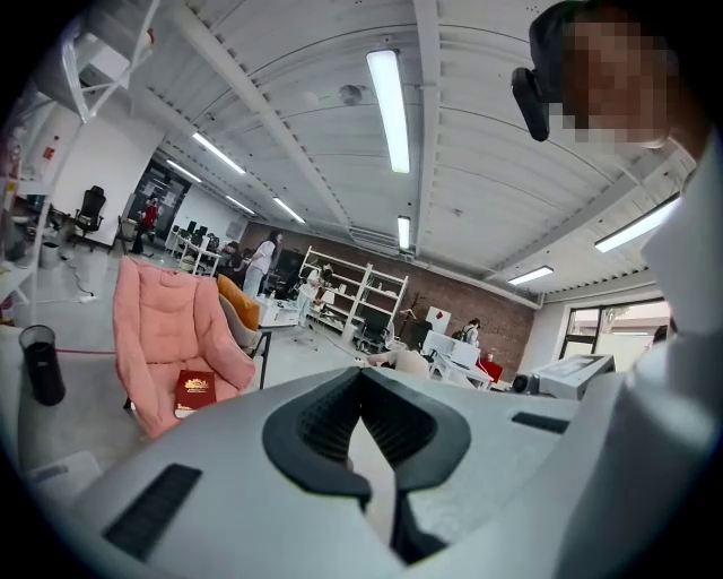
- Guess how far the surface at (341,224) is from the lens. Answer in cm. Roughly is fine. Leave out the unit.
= 434
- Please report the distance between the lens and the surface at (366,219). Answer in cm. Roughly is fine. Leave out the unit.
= 404
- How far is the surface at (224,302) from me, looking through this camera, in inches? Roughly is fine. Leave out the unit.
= 37
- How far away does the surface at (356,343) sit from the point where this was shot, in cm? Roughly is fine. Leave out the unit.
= 412
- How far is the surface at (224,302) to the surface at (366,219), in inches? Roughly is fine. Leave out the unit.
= 146
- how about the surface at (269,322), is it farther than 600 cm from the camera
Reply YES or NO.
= NO.
